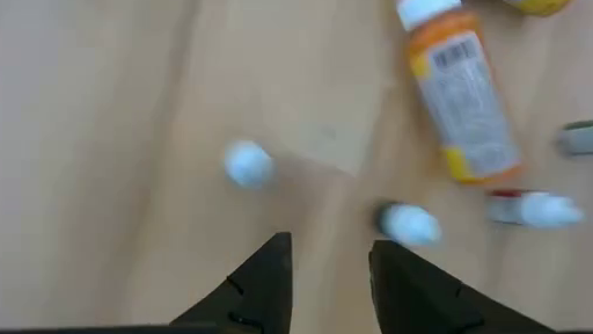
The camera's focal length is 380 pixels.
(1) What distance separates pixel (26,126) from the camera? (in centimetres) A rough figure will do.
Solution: About 17 centimetres.
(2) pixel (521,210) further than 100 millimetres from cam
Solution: Yes.
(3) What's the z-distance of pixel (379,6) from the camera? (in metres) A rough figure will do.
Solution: Maybe 0.19 metres.
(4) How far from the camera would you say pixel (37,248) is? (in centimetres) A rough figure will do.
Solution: I'd estimate 17 centimetres.
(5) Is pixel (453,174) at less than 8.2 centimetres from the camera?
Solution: No.
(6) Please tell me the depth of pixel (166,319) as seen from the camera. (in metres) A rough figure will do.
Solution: 0.18 metres.
